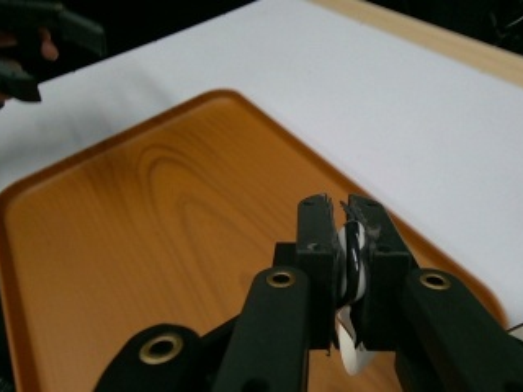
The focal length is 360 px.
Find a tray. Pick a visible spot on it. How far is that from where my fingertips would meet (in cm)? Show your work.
Where the fingertips would meet: pixel (329, 223), depth ≈ 11.2 cm
Tray: pixel (138, 231), depth ≈ 30.0 cm
Forward = object depth − fingertip depth = 30.0 − 11.2 = 18.8 cm
Right of the fingertips ≈ -14.7 cm
Down from the fingertips ≈ 2.1 cm
Straight-line distance = √(forward² + right² + down²) = √(18.8² + (-14.7)² + 2.1²) = 24.0 cm
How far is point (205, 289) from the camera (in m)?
0.257
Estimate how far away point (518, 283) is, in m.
0.237
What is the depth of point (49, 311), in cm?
26.0
